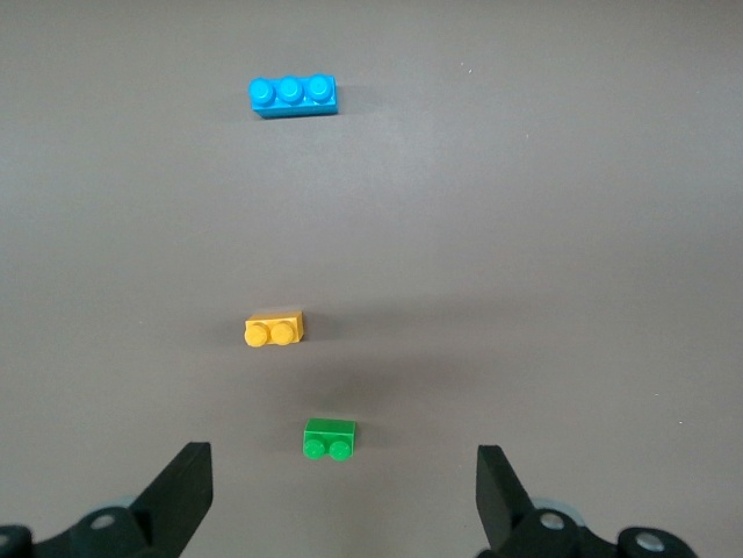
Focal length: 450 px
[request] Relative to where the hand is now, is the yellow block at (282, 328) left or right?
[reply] Left.
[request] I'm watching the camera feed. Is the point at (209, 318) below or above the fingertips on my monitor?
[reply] Above.
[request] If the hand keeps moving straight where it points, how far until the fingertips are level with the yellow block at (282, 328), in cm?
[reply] 36.9 centimeters.
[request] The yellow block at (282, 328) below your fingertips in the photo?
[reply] No.
